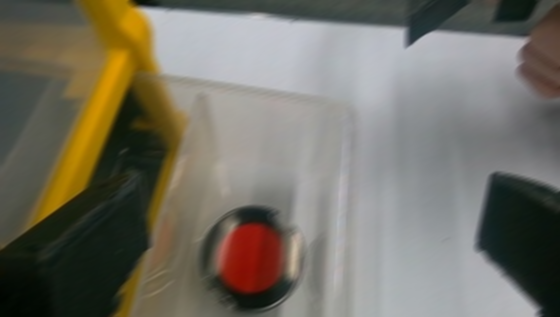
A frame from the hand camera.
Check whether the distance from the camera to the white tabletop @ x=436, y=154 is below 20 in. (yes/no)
Yes.
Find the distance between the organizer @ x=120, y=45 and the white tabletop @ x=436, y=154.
9.1 in.
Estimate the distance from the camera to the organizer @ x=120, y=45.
6.1 in.
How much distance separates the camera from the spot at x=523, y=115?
11.1 in.
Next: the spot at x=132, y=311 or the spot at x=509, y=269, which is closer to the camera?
The spot at x=509, y=269.
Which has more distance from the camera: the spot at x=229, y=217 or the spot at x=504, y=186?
The spot at x=229, y=217.
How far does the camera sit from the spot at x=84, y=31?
5.5 in.
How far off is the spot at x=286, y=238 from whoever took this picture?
8.1 in.
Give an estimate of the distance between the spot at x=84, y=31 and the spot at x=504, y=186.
6.2 in.
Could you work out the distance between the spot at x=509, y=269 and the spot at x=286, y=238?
5.5 in.
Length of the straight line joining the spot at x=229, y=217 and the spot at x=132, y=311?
3.6 in.
